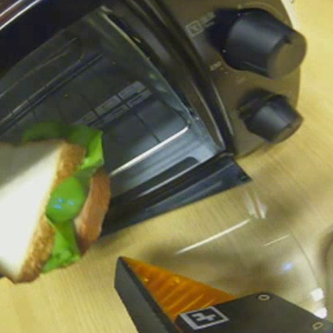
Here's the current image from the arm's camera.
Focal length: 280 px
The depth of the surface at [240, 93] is 14cm.
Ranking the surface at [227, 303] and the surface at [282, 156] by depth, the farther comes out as the surface at [282, 156].
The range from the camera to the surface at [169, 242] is 21cm.
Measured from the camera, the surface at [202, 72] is 12cm away.
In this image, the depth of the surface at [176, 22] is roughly 9cm.
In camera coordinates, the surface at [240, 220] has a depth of 20cm.
